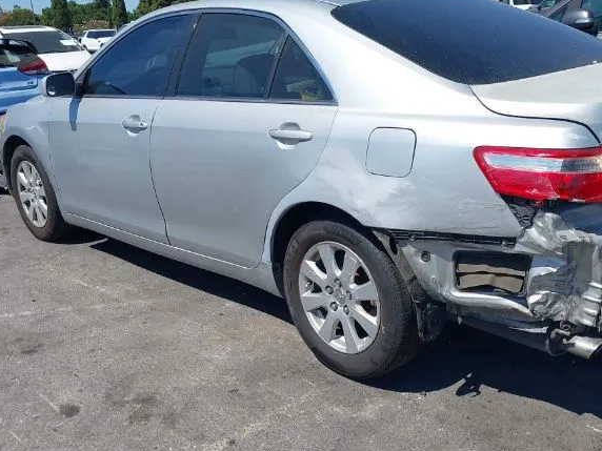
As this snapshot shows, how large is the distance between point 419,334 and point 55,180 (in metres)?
3.10

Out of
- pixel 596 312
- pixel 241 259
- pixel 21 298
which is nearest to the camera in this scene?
pixel 596 312

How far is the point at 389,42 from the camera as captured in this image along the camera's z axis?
3.16 m

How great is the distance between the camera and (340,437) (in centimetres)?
296

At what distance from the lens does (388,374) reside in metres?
3.37

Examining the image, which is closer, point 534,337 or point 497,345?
point 534,337

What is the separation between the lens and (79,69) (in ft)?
16.1

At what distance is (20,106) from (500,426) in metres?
4.16

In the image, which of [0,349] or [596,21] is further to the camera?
[596,21]

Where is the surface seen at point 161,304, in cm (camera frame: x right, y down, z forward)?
(-80, 46, 444)

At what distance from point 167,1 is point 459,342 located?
60319 millimetres

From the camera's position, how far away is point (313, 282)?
3382 mm

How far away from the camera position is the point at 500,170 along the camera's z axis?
8.47 ft

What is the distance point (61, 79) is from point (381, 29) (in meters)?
2.41

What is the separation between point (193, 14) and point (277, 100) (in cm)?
99

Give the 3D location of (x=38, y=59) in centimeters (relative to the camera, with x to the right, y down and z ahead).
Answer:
(-276, -176, 812)

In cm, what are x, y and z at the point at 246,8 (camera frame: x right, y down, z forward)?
(-27, -109, 377)

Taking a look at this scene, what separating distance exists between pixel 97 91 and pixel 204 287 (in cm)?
136

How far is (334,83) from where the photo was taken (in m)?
3.19

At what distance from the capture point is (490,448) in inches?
110

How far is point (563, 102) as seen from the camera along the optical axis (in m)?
2.59

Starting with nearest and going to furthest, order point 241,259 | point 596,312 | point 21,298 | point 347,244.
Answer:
point 596,312 < point 347,244 < point 241,259 < point 21,298

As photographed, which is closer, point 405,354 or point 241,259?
point 405,354
